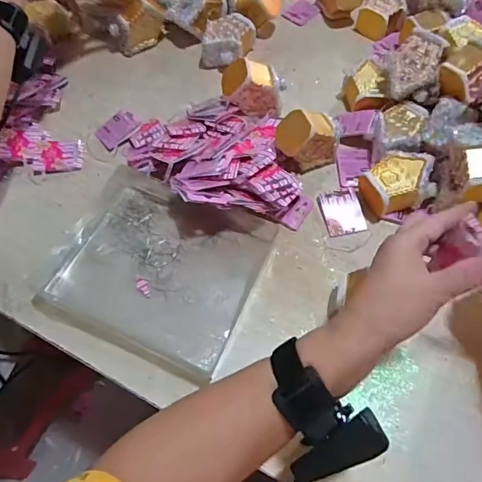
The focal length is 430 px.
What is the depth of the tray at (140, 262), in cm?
48.0
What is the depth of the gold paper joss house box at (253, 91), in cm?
56.8
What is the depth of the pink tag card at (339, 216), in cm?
51.6
